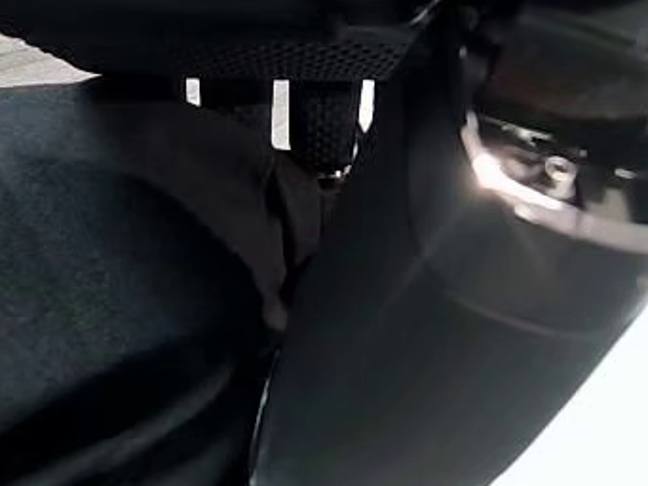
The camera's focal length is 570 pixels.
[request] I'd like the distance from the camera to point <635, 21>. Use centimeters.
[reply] About 6.1 cm.
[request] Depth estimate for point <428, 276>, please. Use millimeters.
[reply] 69 mm from the camera.
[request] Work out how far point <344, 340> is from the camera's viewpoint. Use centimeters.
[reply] The depth is 8.1 cm.
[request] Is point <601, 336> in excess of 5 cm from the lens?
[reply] yes
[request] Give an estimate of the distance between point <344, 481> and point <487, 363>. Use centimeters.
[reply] Approximately 3.5 cm.
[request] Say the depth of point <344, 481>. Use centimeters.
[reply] Approximately 9.5 cm.
